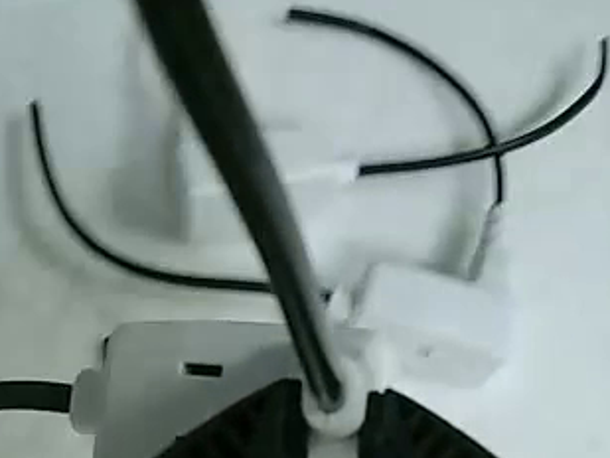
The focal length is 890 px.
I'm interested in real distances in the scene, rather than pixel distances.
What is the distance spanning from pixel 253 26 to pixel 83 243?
0.334 feet

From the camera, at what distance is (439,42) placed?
13.13 inches

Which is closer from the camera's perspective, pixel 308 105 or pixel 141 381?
pixel 141 381

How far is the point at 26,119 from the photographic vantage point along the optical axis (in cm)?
29.5

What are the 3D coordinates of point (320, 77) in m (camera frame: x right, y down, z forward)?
(0.006, -0.053, 0.319)

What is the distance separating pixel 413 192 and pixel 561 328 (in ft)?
0.222

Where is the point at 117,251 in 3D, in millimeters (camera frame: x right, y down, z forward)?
(-57, 7, 279)

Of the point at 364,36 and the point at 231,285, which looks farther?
the point at 364,36

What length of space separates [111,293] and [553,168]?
6.22 inches

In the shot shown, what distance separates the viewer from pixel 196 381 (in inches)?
5.88

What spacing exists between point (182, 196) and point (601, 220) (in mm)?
145

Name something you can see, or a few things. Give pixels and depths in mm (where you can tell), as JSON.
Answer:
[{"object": "white two-prong plug", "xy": [332, 431]}, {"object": "white outlet socket", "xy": [178, 385], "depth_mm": 150}]

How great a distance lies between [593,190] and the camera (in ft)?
1.024

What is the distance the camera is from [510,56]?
0.335 m

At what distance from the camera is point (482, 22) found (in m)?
0.340

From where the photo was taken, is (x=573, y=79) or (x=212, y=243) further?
(x=573, y=79)

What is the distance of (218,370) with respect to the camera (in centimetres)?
15.0

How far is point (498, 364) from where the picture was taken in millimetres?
252
